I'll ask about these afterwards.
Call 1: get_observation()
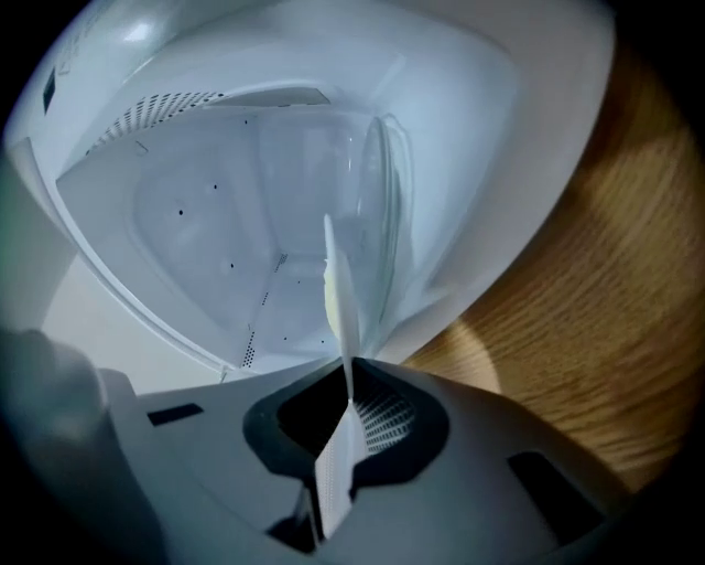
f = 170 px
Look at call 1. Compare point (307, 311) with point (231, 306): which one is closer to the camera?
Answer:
point (231, 306)
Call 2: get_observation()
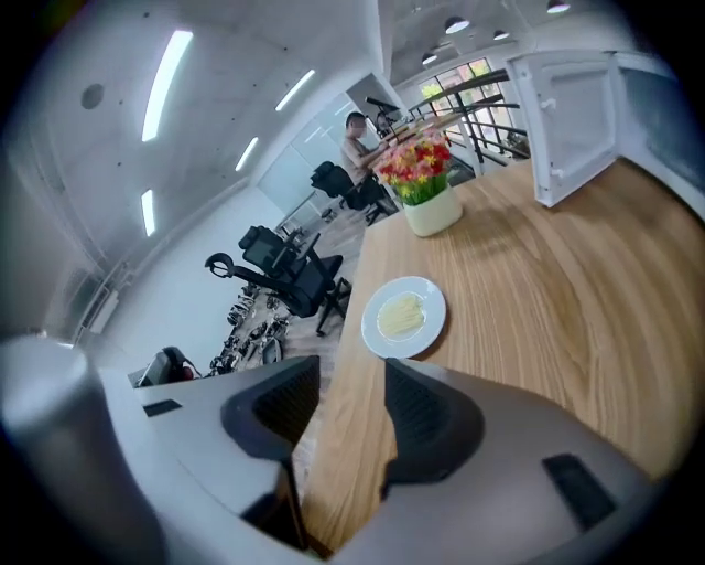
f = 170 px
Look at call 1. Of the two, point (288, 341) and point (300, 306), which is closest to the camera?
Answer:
point (288, 341)
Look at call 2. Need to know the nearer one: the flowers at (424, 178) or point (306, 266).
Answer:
the flowers at (424, 178)
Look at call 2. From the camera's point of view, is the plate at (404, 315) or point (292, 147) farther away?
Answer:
point (292, 147)
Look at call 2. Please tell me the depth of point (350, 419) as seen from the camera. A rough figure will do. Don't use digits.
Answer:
twenty-two centimetres
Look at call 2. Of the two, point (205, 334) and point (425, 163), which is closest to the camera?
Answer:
point (425, 163)
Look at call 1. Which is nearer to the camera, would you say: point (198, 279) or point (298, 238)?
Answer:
point (198, 279)
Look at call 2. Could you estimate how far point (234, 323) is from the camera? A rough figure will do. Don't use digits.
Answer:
three hundred thirty-nine centimetres
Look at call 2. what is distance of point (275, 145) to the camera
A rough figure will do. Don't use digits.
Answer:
four hundred ten centimetres
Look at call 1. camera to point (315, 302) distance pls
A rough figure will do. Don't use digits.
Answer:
thirty-two centimetres
